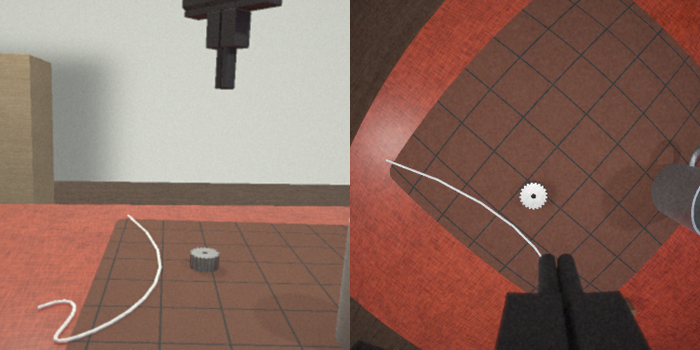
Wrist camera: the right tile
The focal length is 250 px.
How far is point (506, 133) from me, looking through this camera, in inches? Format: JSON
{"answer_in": 12.7}

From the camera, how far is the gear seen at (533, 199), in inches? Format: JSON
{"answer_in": 12.4}

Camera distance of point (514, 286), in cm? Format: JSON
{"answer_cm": 35.1}

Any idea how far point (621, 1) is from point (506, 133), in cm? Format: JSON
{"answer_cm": 26.3}

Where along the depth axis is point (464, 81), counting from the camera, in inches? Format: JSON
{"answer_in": 12.4}

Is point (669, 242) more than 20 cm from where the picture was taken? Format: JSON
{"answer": true}

